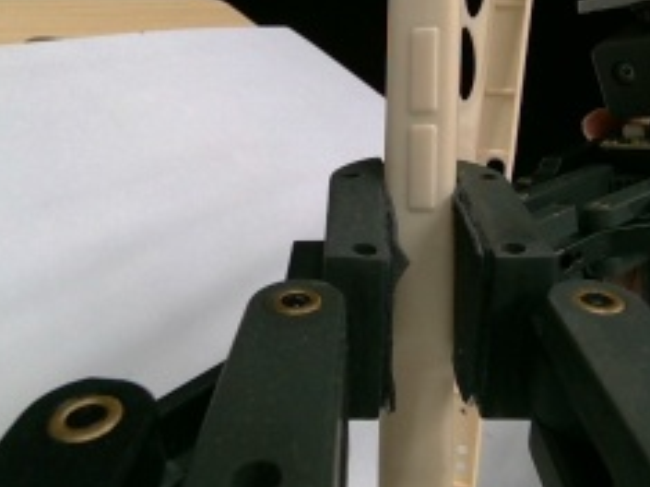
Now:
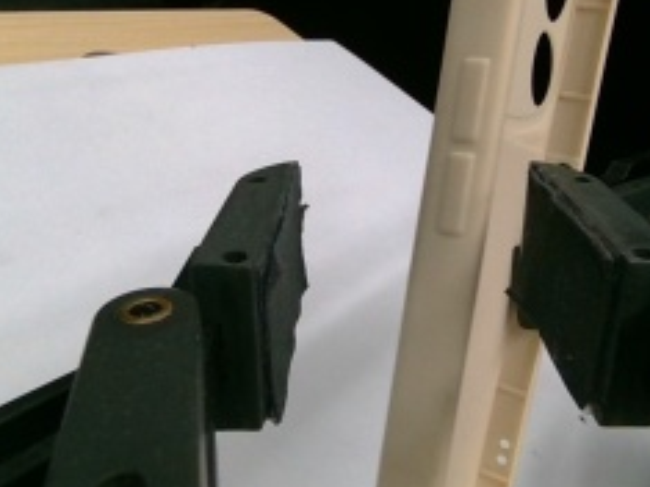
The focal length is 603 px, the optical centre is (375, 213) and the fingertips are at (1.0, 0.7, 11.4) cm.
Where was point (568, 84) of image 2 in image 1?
[492, 80]
